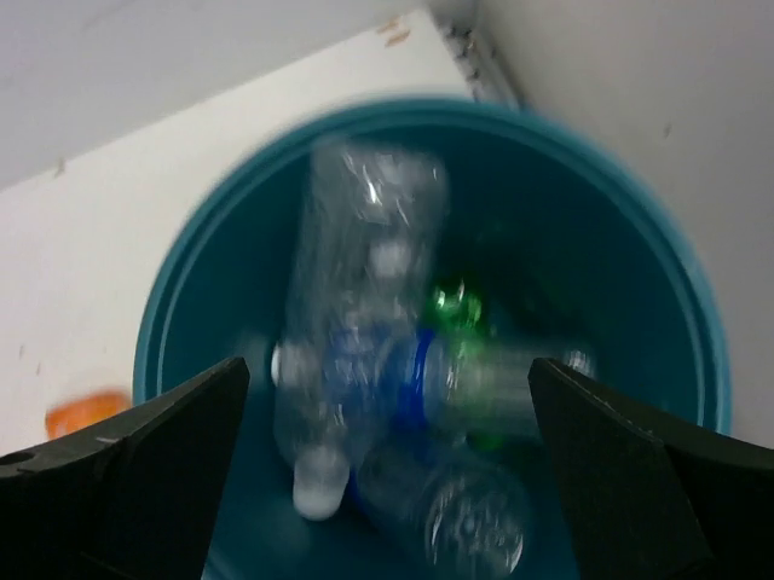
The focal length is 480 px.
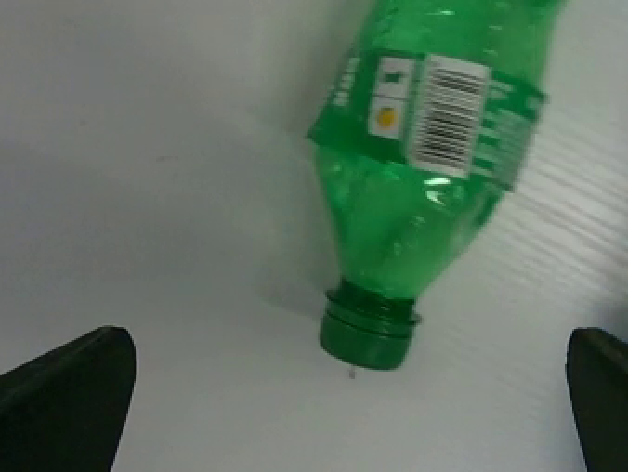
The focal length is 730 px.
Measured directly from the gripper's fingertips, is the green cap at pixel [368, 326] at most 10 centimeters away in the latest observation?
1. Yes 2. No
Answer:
1
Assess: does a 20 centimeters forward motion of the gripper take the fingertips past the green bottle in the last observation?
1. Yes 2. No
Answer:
1
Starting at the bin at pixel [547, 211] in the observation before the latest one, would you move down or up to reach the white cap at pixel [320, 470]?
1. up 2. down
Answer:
2
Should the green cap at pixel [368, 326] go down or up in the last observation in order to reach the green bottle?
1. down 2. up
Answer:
2
